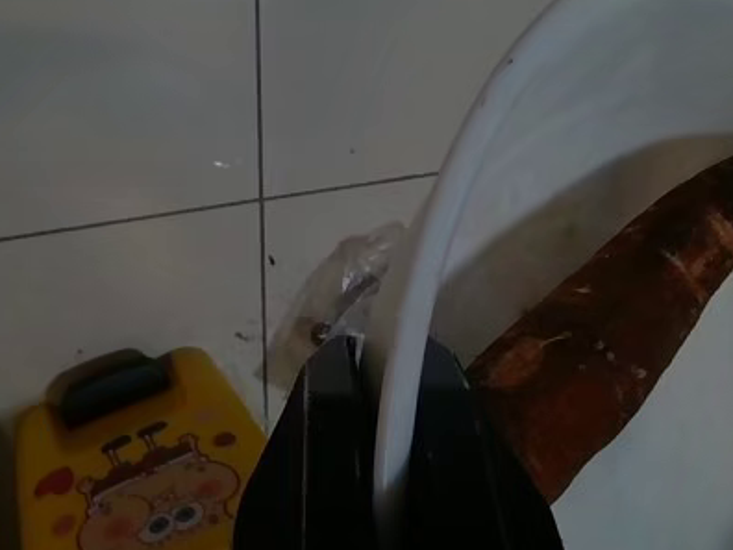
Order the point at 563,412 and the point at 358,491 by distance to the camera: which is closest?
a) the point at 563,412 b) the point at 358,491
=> b) the point at 358,491
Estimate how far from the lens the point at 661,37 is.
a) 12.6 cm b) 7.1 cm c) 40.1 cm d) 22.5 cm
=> a) 12.6 cm
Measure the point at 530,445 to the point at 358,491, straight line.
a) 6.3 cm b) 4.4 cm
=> b) 4.4 cm
